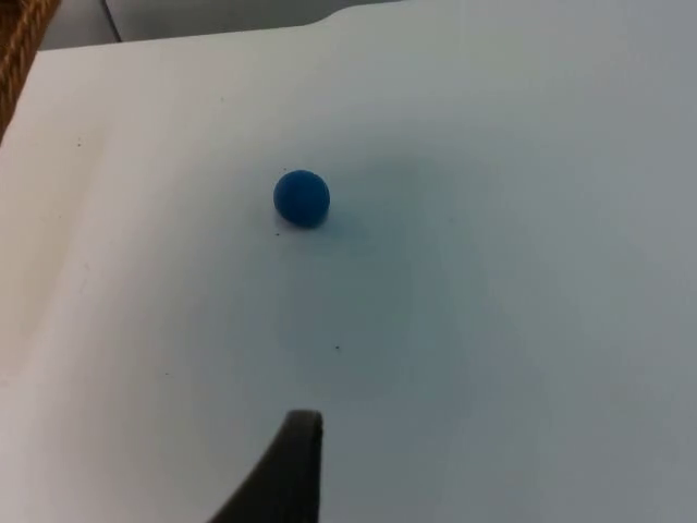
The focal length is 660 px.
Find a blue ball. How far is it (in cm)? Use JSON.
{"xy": [301, 193], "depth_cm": 50.0}
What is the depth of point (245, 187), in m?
0.562
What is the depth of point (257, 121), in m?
0.620
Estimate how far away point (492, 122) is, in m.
0.586
